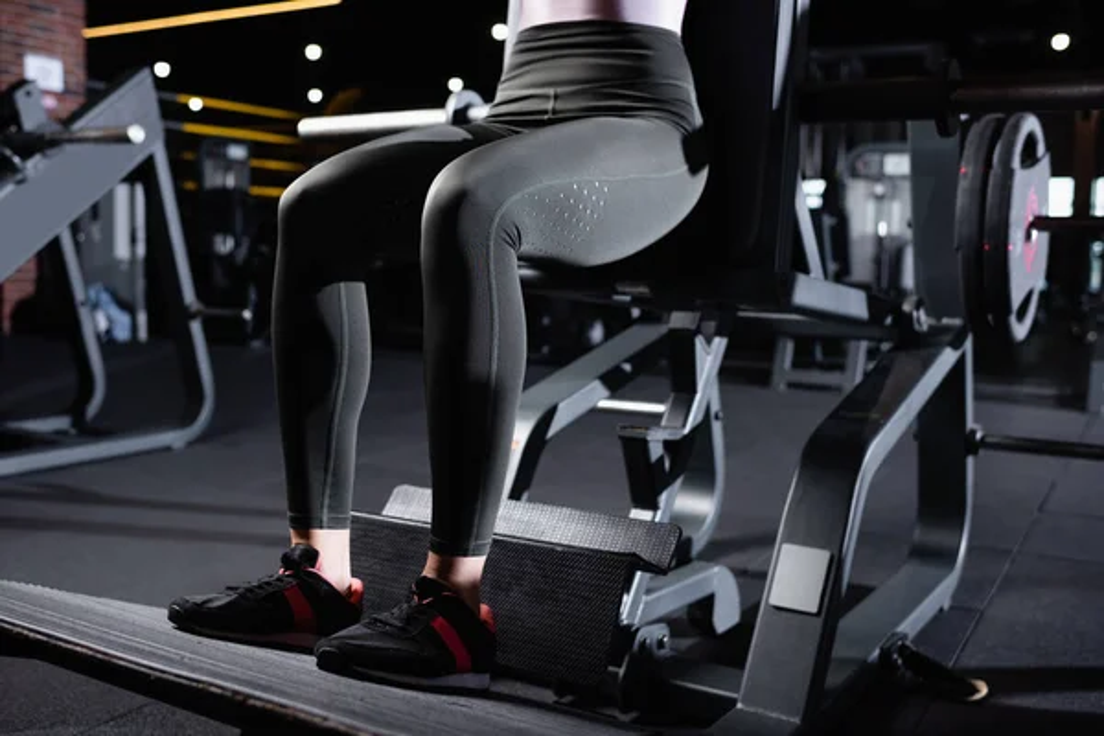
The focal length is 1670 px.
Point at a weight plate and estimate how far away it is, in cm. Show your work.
Location: (1014, 229)
Edge pixels: (1009, 343), (1023, 113)
Size in pixels = √((1023 − 1009)² + (343 − 113)²) = 230 px
Actual size ≈ 34.9 cm
Distance from the camera = focal length × actual size ÷ size in pixels = 1670 × 34.9 ÷ 230 = 253.4 cm
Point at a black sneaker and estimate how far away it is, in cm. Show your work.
Location: (275, 606)
Edge pixels: (170, 619), (363, 595)
Size in pixels = √((363 − 170)² + (619 − 595)²) = 194 px
Actual size ≈ 22.8 cm
Distance from the camera = focal length × actual size ÷ size in pixels = 1670 × 22.8 ÷ 194 = 196.3 cm
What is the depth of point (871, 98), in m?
2.175
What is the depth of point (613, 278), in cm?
220.8
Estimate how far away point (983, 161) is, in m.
2.517
